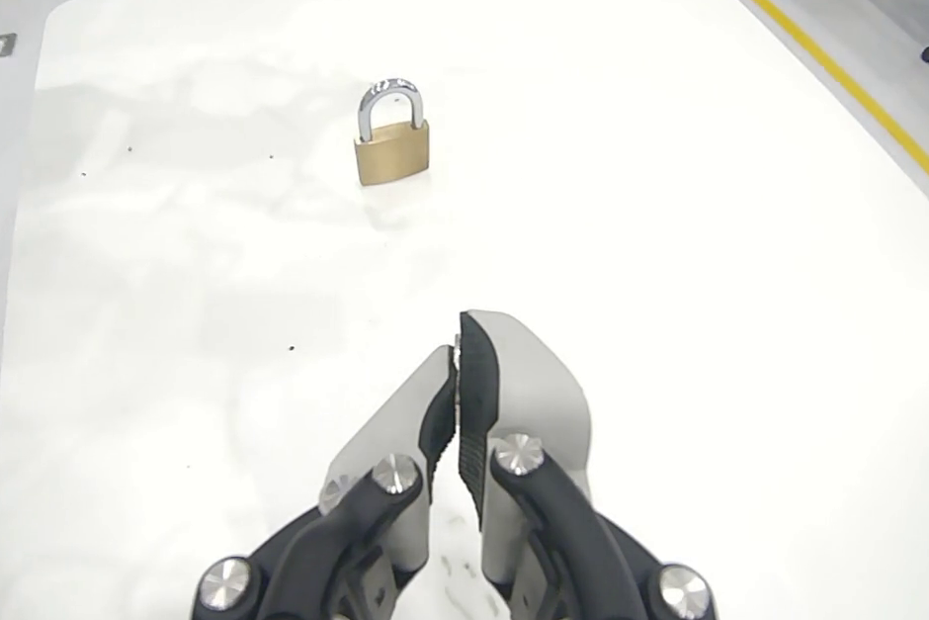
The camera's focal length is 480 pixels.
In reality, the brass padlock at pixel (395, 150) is 4.1 centimeters wide.
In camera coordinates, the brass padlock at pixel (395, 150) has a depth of 27.6 centimeters.
